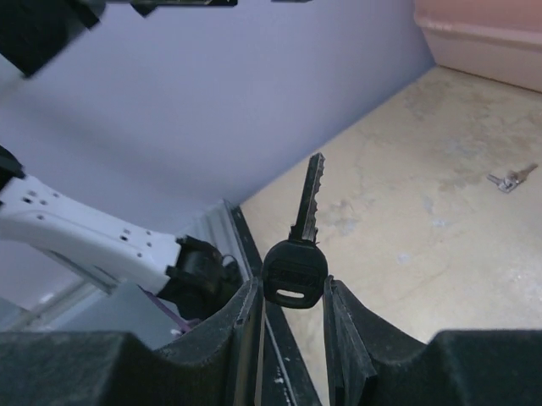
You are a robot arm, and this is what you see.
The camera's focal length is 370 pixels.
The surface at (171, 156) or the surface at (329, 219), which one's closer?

the surface at (329, 219)

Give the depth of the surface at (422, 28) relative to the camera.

660 mm

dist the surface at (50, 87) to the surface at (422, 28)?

649 mm

